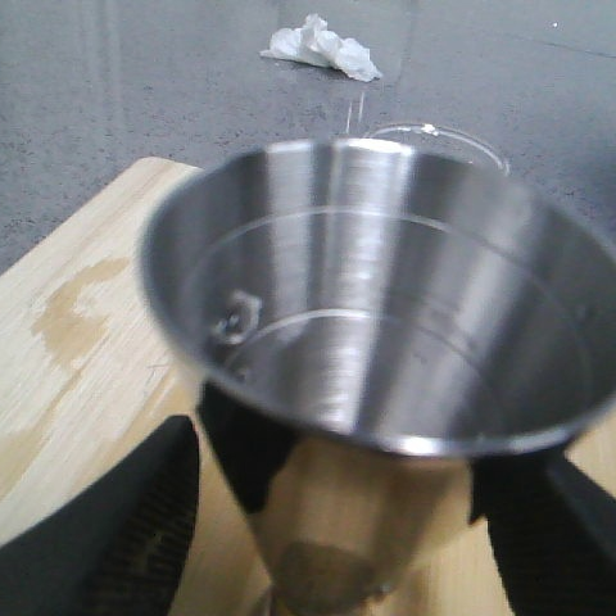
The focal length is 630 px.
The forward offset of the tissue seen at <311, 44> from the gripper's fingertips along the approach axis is 416 millimeters.
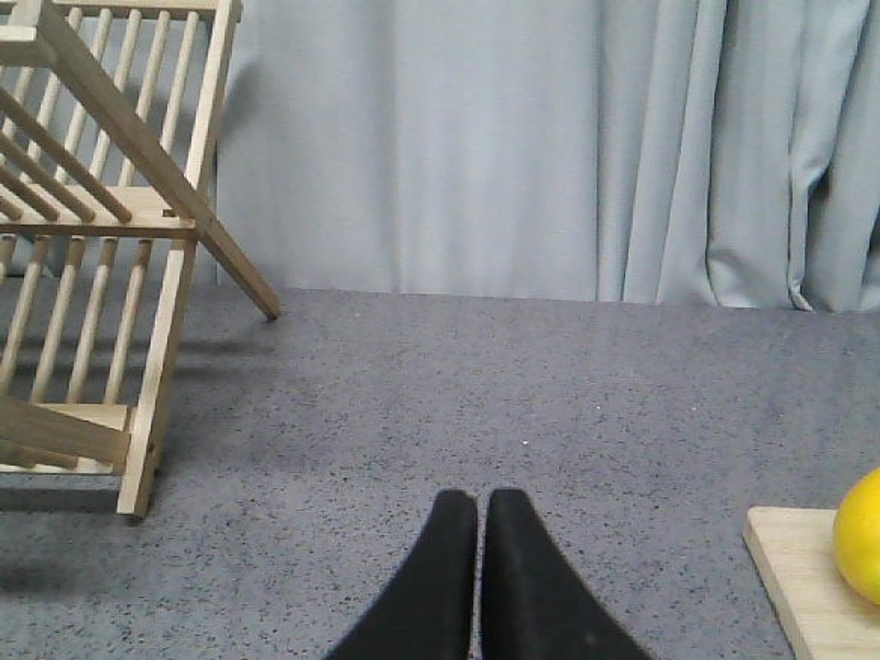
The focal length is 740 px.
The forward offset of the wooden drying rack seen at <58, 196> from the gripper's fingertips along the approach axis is 336 millimeters.
